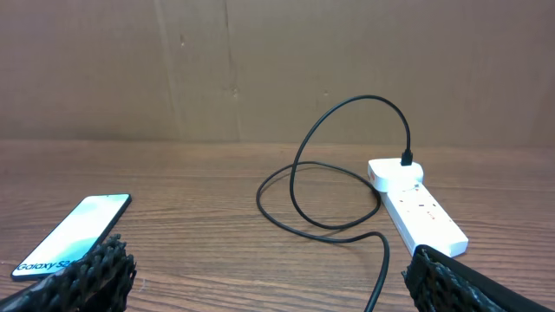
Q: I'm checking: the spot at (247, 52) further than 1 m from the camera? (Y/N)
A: N.
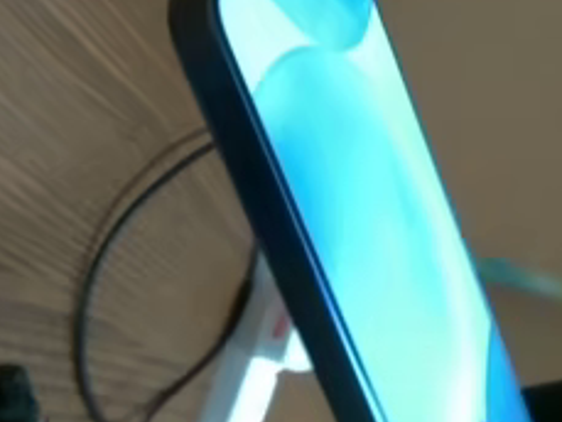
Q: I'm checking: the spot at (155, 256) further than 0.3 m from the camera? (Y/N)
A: Y.
